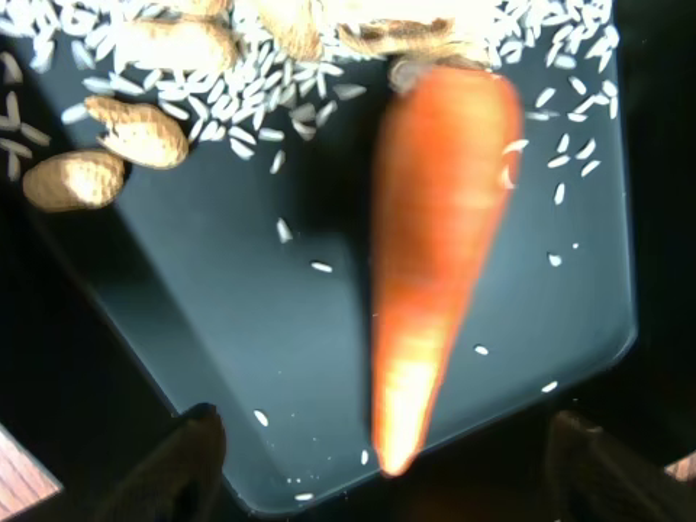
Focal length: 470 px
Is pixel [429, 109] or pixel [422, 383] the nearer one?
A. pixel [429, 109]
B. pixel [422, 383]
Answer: A
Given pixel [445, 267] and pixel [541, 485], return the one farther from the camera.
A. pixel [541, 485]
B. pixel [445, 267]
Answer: A
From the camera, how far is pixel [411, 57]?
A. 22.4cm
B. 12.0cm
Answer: B
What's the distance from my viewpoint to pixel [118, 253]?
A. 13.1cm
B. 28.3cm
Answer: A
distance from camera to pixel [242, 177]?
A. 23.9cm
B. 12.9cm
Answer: B
